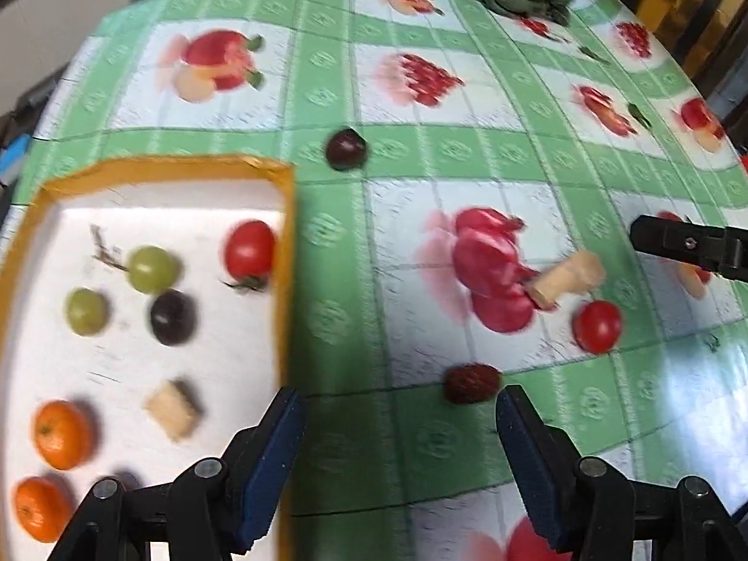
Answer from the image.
> Quick check: width of the dark red fruit?
roughly 2.0 centimetres
> Please report the distance between the lens and the dark red fruit.
roughly 17.7 centimetres
> So which is further, the tray or the table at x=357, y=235?
the table
